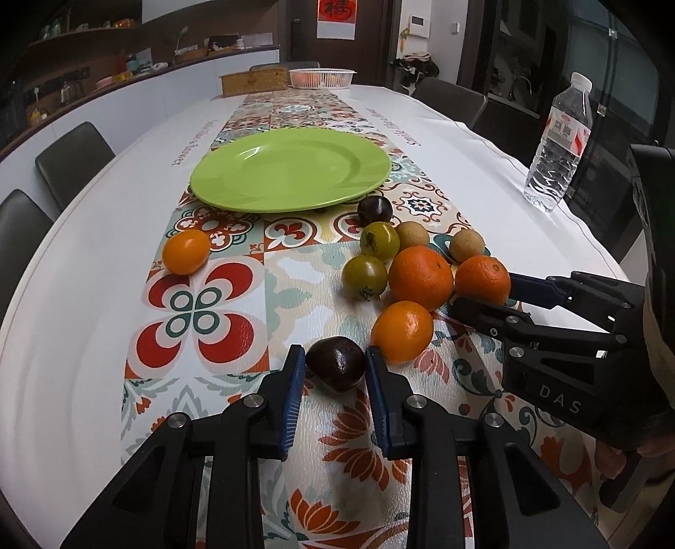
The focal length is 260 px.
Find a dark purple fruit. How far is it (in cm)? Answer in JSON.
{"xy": [336, 362], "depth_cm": 11.4}
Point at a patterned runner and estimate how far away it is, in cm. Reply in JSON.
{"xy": [198, 312], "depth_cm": 15.4}
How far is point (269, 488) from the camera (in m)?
0.093
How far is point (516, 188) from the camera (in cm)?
31.2
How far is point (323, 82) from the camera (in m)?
0.734
